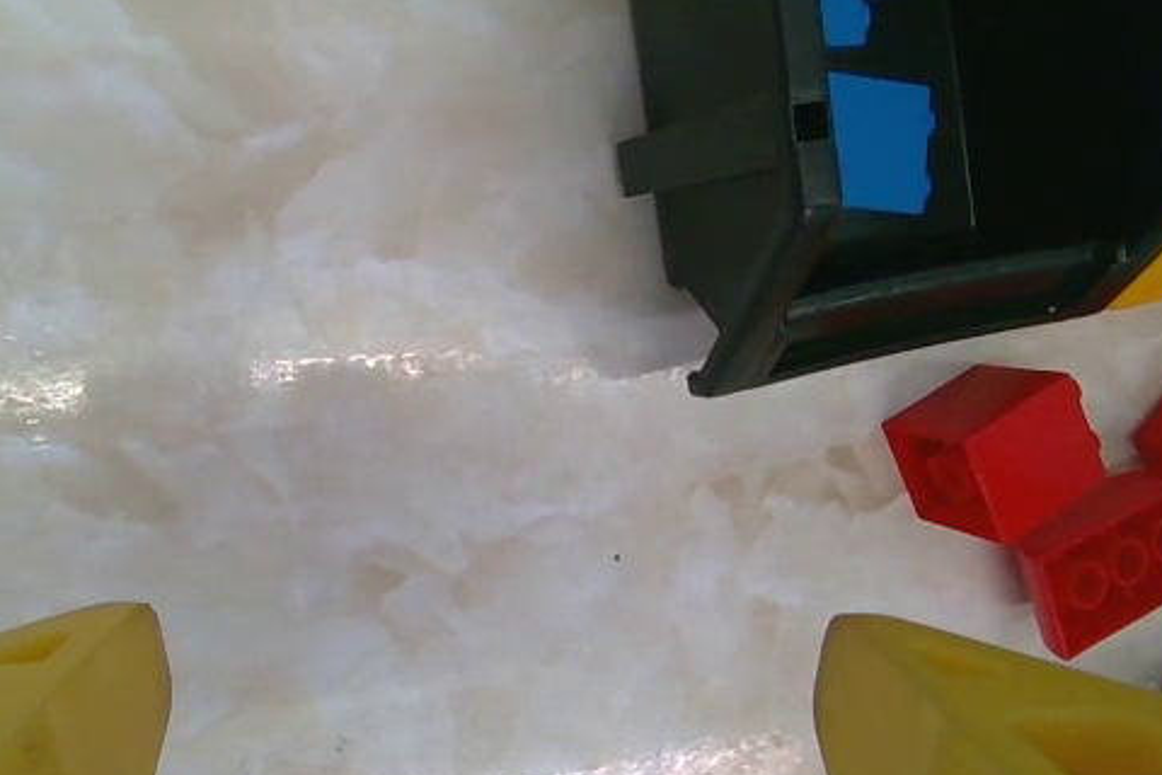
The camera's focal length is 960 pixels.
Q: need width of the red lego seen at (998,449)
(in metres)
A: approximately 0.049 metres
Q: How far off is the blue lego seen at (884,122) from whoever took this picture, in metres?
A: approximately 0.227 metres
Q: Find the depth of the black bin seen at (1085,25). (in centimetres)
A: approximately 23.3 centimetres
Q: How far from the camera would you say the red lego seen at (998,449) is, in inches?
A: approximately 9.6 inches
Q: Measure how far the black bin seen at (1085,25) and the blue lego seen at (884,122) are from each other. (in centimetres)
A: approximately 5.9 centimetres
